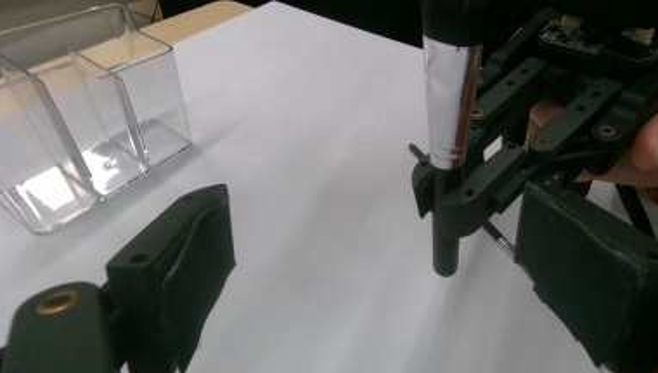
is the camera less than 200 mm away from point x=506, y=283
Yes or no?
no
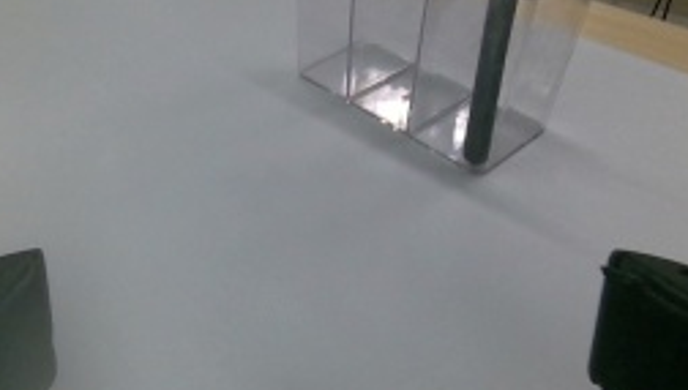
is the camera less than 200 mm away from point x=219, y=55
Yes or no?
no
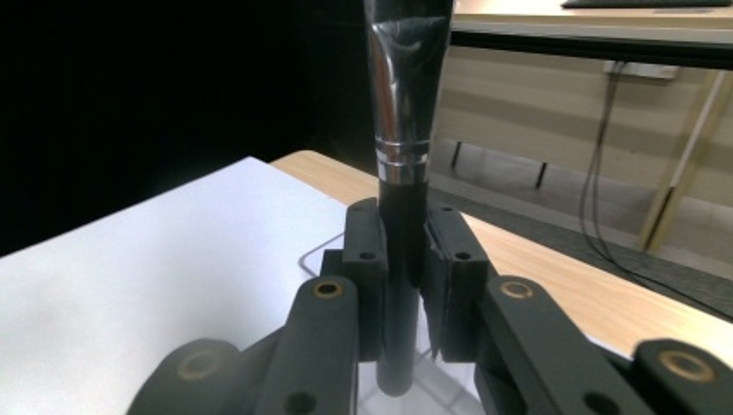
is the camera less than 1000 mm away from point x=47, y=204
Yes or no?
yes
